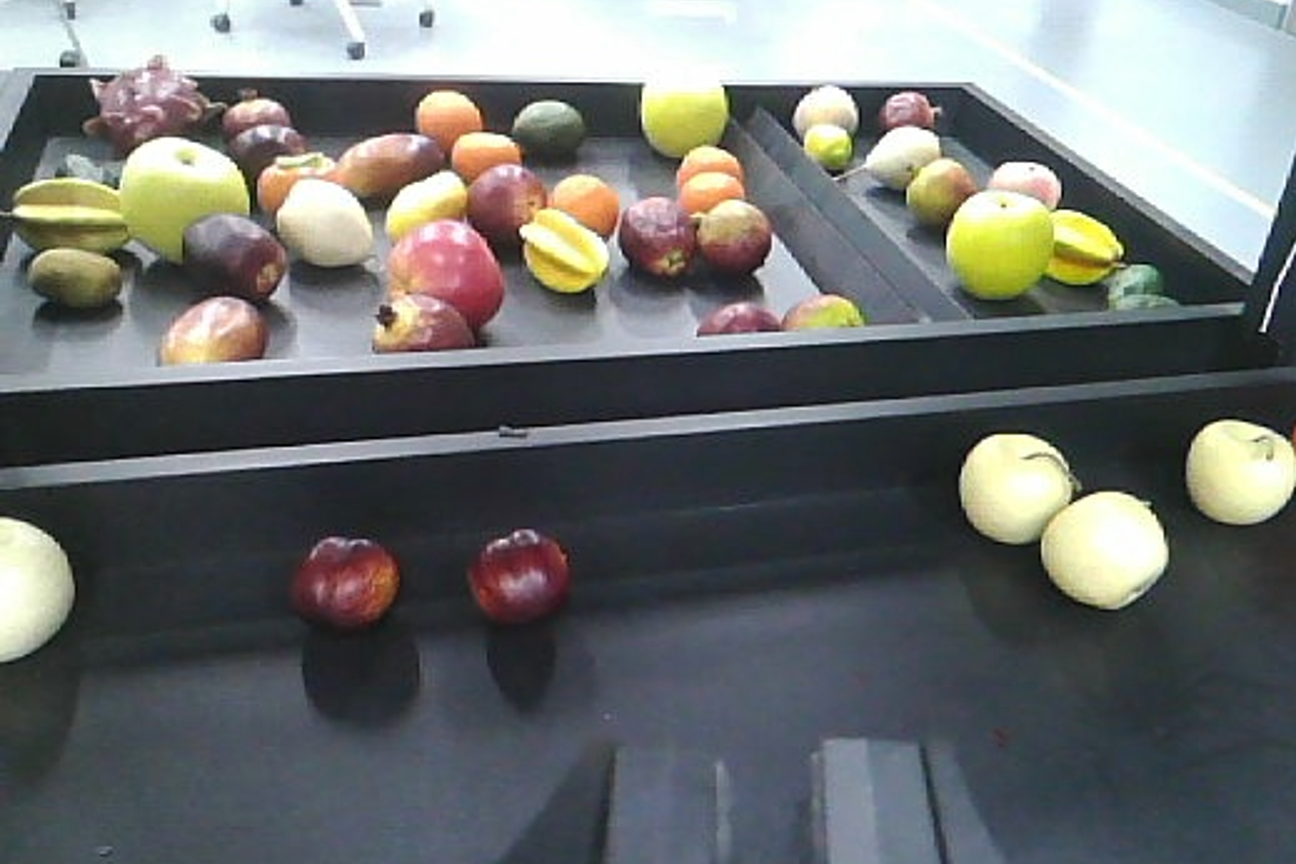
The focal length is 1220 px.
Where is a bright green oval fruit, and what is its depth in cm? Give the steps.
Location: (545, 128)
Opposite edges: (513, 129), (585, 129)
Apparent size = 585 - 513 = 72 px
Physical size: about 8.4 cm
Distance = focal length * physical size / apparent size = 1220 * 8.4 / 72 = 142.3 cm
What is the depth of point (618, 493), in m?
0.887
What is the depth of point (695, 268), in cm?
126.7
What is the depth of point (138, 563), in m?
0.797
